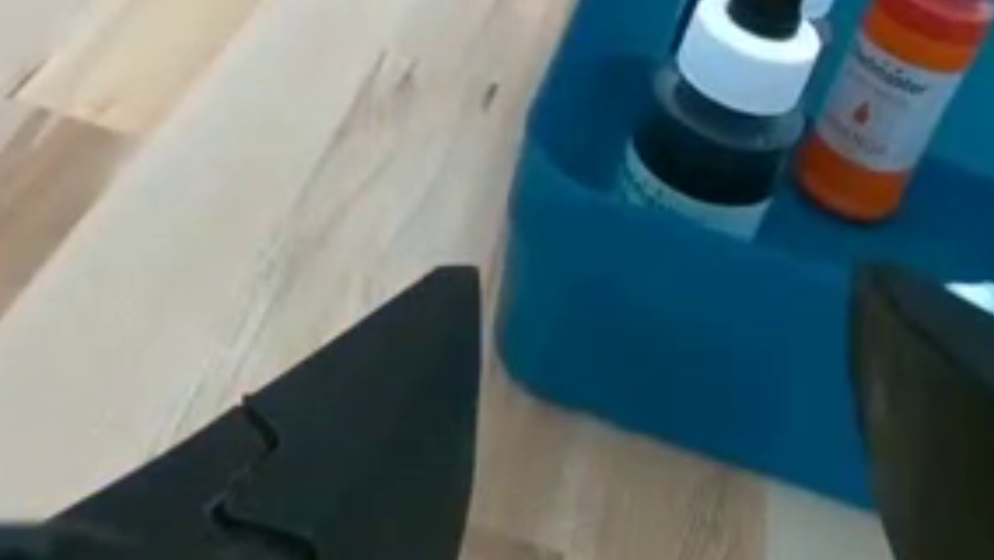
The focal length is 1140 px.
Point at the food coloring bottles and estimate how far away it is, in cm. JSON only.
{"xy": [894, 82], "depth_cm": 32.9}
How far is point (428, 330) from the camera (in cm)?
8.9
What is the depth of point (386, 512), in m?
0.074
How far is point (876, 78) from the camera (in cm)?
33.2
